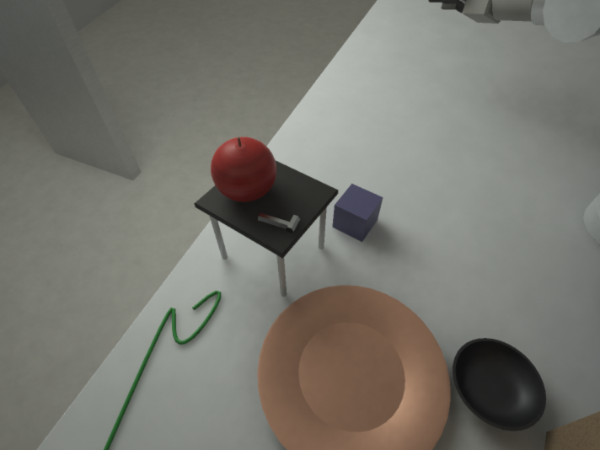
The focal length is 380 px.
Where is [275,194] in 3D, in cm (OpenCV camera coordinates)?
(-2.7, -3.4, 41.4)

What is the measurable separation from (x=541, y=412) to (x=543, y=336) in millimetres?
97

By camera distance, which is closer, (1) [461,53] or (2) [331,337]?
(2) [331,337]

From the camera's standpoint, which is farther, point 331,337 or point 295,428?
point 331,337

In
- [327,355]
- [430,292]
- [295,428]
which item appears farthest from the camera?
[430,292]

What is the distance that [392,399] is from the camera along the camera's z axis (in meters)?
0.38

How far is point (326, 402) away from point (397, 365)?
0.278ft

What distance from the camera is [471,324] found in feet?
1.42

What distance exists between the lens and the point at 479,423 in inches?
14.53

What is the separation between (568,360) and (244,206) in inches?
15.17

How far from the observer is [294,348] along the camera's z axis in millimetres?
408

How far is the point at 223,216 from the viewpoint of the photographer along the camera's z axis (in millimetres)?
394

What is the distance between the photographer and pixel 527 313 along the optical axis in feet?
1.44

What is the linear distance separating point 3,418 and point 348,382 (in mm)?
1393

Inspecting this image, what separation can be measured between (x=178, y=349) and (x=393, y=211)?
0.33 metres

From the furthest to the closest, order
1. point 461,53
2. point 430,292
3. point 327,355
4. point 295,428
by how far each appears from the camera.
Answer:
point 461,53 → point 430,292 → point 327,355 → point 295,428

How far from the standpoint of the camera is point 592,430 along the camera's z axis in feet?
0.97

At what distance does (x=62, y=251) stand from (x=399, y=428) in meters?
1.70

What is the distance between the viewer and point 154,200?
71.51 inches

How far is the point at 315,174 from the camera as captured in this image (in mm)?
588

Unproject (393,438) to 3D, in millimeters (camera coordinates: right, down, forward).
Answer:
(87, 199, 353)

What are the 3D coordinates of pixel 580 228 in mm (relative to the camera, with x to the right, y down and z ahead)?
(385, 5, 517)
